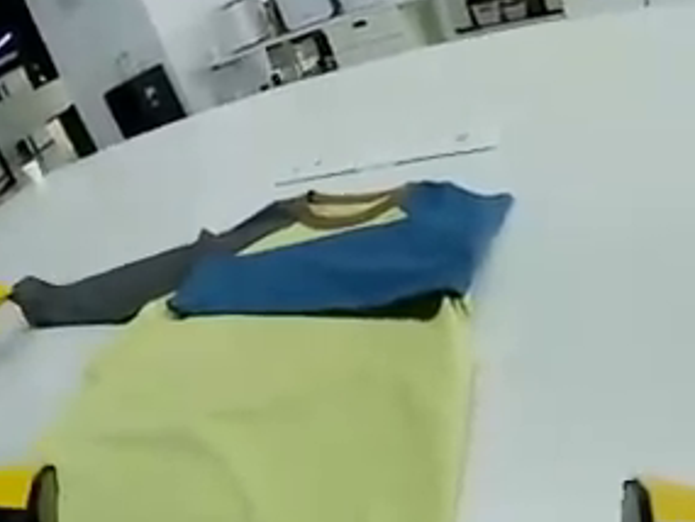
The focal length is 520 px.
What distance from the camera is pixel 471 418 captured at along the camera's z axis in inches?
10.63

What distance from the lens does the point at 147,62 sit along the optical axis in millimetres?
2626

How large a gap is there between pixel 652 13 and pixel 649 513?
1.060m

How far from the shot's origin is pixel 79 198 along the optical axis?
108.8cm

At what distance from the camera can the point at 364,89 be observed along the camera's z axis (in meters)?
0.944

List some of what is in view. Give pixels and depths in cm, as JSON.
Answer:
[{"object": "thin pale strip", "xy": [379, 159], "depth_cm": 62.2}, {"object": "white table", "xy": [693, 250], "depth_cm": 30.1}]

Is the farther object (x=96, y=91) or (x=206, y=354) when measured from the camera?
(x=96, y=91)

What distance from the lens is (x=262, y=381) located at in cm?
35.5

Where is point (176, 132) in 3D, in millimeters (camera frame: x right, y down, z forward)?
(-448, -335, 1271)

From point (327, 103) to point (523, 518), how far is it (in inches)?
33.14

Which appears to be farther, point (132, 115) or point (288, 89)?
point (132, 115)

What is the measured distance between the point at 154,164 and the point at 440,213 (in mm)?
804

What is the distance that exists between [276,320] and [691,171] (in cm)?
37.9

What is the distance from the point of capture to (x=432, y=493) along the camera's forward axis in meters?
0.238

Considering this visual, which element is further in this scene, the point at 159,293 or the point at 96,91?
the point at 96,91

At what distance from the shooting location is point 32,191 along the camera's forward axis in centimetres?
151.2

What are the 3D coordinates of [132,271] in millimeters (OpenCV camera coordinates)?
(-267, 15, 602)

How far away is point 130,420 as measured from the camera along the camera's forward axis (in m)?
0.362
